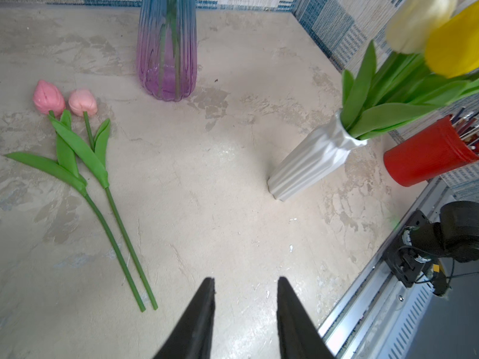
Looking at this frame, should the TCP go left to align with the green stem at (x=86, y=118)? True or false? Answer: true
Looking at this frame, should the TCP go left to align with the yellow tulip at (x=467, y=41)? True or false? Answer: false
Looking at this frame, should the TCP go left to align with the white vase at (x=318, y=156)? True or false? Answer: false
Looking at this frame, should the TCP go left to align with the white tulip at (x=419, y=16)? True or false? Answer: false
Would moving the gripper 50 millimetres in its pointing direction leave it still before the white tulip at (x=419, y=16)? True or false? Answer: true
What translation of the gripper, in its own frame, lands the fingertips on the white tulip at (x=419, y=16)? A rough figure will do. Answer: 4 inches to the right, 5 inches up and 4 inches forward
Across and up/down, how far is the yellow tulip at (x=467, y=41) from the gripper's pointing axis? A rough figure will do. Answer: 5 inches to the right and 4 inches up
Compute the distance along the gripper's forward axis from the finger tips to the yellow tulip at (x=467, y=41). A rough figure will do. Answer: 3 inches
